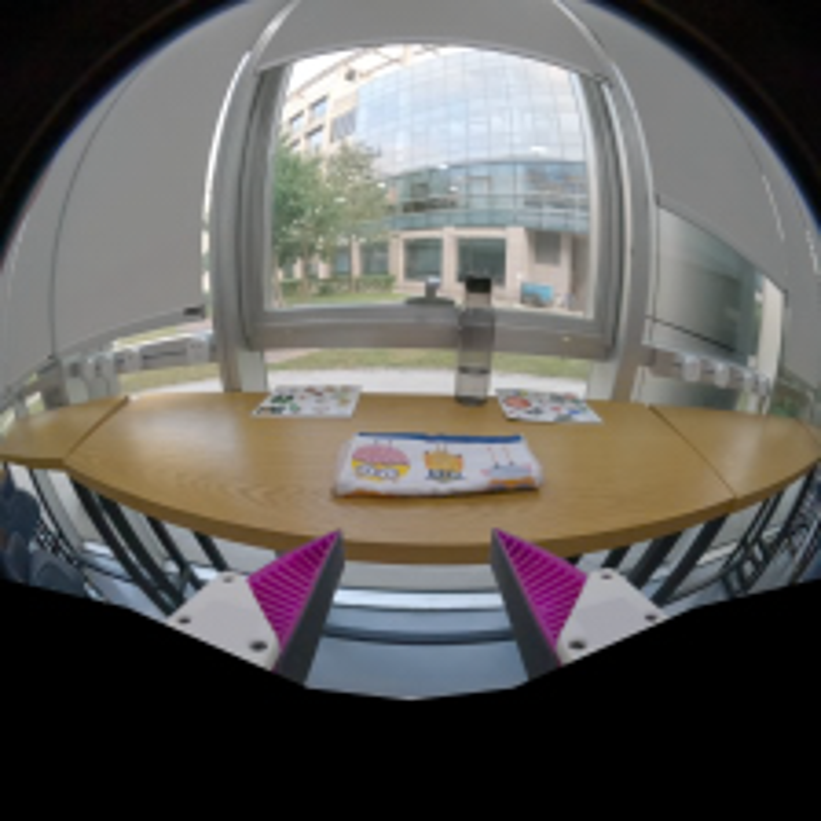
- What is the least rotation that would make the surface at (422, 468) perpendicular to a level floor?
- ~89°
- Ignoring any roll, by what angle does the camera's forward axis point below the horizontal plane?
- ~26°
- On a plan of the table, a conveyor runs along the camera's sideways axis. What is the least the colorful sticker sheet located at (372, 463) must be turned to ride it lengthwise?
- ~2°
